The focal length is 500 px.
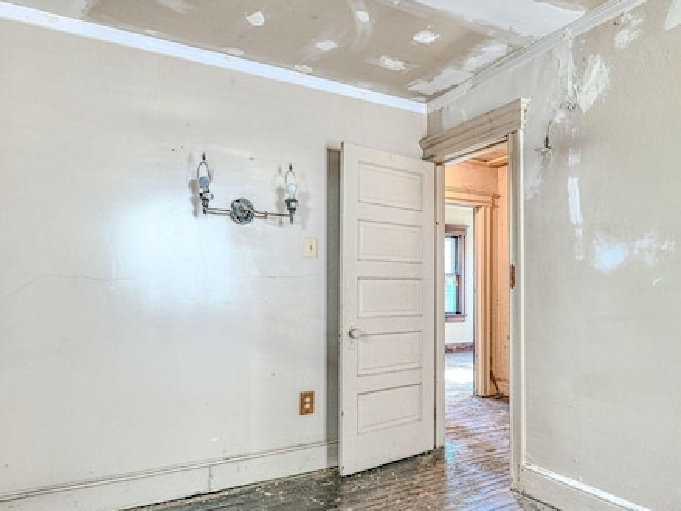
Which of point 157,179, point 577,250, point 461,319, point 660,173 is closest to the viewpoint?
point 660,173

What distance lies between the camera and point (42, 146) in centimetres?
242

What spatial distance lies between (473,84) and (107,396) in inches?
101

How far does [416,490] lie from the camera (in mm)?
2540

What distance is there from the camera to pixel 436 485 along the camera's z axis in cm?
259

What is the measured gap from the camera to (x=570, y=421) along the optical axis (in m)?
2.22

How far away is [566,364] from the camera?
2.25 meters

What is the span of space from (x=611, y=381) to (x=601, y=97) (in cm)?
127

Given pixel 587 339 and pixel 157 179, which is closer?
pixel 587 339

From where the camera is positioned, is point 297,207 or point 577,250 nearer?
point 577,250

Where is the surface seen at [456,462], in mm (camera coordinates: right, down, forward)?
(721, 1274, 2936)

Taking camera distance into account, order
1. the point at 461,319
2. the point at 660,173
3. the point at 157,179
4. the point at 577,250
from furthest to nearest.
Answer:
the point at 461,319
the point at 157,179
the point at 577,250
the point at 660,173

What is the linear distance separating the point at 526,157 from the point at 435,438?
1.87 meters

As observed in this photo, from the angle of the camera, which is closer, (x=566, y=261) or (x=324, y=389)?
(x=566, y=261)

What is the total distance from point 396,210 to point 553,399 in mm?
1424

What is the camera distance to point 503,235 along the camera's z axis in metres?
4.94

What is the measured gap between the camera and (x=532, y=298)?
8.03ft

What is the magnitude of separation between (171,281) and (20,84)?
107cm

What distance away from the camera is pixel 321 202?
3008 millimetres

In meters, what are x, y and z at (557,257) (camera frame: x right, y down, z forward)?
(1.06, 0.01, 2.32)

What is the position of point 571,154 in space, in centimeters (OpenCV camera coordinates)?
(110, -48, 227)

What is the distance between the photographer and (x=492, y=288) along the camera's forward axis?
191 inches

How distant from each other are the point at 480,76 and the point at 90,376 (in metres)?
2.57
